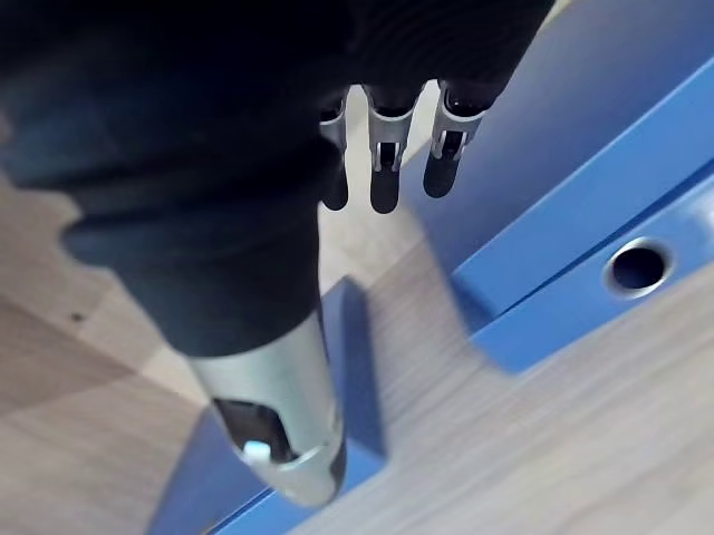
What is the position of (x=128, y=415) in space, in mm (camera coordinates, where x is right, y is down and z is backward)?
(-287, 176, -442)

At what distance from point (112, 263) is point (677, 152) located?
0.634 feet

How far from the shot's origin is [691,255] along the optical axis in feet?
0.485

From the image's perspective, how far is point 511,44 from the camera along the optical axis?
61 mm

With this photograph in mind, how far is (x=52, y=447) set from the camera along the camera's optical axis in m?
0.360

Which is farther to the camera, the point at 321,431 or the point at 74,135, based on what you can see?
the point at 321,431

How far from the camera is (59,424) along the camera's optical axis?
0.380 m

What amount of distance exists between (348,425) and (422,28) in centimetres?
23.5

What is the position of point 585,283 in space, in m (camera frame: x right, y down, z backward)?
(0.111, 0.001, -0.158)

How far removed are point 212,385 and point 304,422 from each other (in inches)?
0.80

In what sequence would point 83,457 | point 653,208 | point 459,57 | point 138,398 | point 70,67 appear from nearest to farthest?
1. point 70,67
2. point 459,57
3. point 653,208
4. point 83,457
5. point 138,398

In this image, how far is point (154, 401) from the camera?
48.0 cm

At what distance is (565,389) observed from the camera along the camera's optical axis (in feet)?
0.551

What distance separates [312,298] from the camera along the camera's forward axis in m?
0.061

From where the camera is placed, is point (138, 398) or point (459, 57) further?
point (138, 398)

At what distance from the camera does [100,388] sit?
440 mm

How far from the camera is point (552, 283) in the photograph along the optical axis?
15.8cm

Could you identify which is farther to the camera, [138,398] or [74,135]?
[138,398]

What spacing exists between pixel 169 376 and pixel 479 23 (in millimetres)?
558

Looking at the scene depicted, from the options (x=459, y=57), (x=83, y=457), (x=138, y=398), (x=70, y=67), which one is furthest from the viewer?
(x=138, y=398)

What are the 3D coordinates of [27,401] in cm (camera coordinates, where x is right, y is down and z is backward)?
(-36.0, 13.5, -37.4)

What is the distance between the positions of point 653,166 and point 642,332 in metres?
0.076

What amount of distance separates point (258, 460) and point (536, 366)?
0.170 meters
